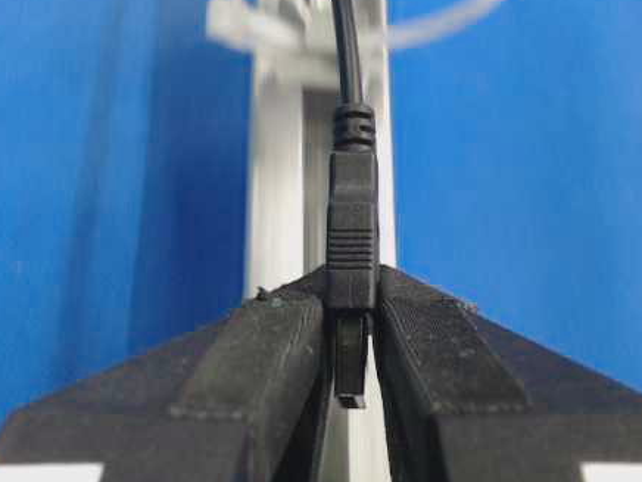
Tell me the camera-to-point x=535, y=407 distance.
around 7.6 centimetres
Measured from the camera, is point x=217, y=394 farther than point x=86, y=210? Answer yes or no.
no
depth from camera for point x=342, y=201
around 14.6 centimetres
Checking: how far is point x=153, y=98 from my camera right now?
around 21.9 centimetres
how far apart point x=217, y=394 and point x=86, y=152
around 13.9 centimetres
